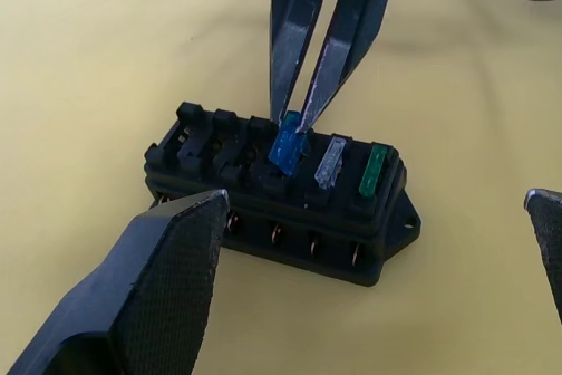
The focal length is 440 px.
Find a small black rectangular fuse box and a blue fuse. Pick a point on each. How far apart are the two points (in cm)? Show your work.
Small black rectangular fuse box: pixel (339, 233), depth ≈ 15.5 cm
Blue fuse: pixel (287, 159), depth ≈ 15.9 cm
Difference across the image ≈ 3.3 cm
Depth difference = 15.9 − 15.5 = 0.4 cm
Straight-line distance = √(difference across the image² + depth difference²) = √(3.3² + 0.4²) = 3.3 cm
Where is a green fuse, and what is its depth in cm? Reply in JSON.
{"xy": [366, 189], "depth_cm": 15.1}
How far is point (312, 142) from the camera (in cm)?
16.7
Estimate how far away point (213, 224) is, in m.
0.10
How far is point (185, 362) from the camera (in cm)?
7.9
